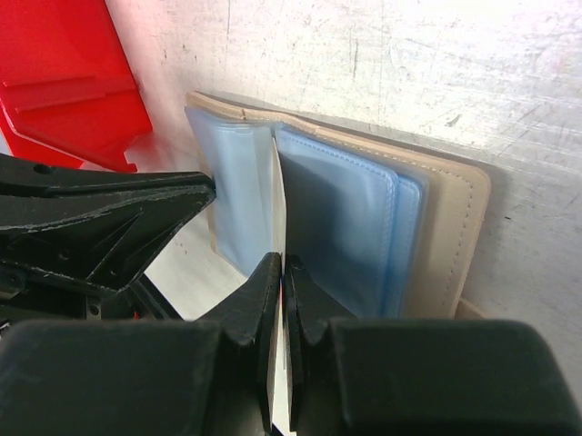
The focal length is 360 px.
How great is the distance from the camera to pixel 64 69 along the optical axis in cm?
21.1

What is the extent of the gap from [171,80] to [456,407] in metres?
0.21

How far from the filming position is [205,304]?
309 millimetres

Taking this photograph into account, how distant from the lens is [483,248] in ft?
0.33

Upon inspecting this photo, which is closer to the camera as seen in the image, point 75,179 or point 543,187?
point 543,187

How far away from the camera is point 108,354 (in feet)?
0.10

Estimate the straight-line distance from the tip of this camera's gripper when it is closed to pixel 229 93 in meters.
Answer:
0.08

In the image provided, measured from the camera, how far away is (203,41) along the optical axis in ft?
0.55

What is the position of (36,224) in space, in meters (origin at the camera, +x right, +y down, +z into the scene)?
(-0.109, 0.003, 0.154)

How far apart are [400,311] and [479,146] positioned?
6.5 centimetres

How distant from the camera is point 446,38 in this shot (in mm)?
88

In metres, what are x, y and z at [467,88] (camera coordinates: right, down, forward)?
(0.045, -0.032, 0.088)

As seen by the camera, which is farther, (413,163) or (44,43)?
(44,43)

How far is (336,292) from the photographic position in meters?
0.15

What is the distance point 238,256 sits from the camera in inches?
8.42

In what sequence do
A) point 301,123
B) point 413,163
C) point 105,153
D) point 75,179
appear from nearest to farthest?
point 413,163 < point 301,123 < point 75,179 < point 105,153

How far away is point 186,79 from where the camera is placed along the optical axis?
0.19 m

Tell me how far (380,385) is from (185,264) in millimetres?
298

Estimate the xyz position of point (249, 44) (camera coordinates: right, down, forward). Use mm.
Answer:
(-16, -69, 143)

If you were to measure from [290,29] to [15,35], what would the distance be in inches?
6.81

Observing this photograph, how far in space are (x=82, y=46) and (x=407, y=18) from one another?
0.21 meters

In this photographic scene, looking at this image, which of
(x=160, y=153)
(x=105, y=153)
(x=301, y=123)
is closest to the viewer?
(x=301, y=123)

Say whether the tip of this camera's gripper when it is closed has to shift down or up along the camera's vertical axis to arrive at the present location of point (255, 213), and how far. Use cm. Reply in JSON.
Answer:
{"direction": "up", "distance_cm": 2.0}

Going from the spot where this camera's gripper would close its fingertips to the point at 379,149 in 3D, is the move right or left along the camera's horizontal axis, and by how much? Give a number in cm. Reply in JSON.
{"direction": "right", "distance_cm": 3.1}

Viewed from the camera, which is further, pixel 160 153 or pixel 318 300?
pixel 160 153

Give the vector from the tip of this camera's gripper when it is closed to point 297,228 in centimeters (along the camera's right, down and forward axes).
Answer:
(0.7, -1.4, 0.8)

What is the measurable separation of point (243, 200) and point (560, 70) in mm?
136
